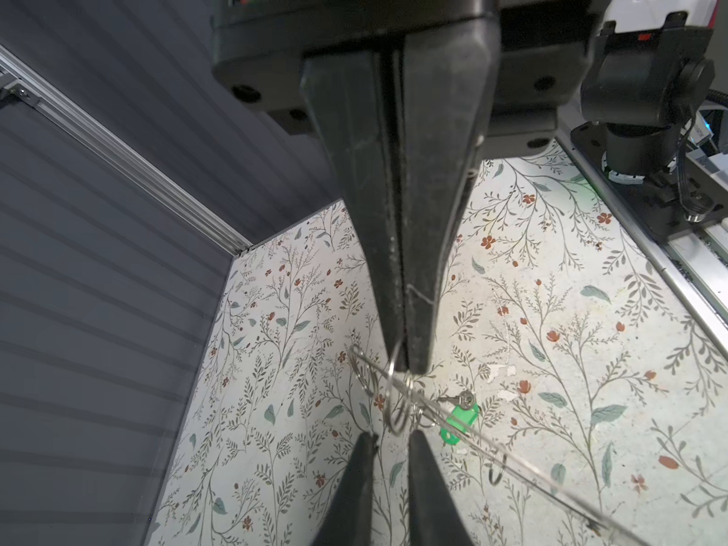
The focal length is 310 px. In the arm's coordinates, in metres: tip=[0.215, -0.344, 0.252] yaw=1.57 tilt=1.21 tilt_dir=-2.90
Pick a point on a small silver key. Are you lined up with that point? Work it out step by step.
Small silver key: at (465, 399)
Where the gripper would land if lowered vertically: (536, 501)
Offset right in the picture ≈ -0.044 m
Offset up in the picture ≈ 0.084 m
Picture right, in the arm's axes = (cos(yaw), sin(yaw)) = (cos(1.57), sin(1.57)) = (0.001, 1.000)
Picture up, in the arm's axes = (-sin(yaw), cos(yaw)) = (-1.000, 0.001)
Move = offset right · picture right + offset up · picture up = -0.044 · (0.001, 1.000) + 0.084 · (-1.000, 0.001) = (-0.084, -0.044) m
Goal = tip + move = (0.215, -0.344) + (-0.084, -0.044) = (0.131, -0.388) m
Length of the move = √((-0.084)² + (-0.044)²) = 0.095 m
Lined up (within 0.02 m)? 0.095 ≥ 0.02, so no
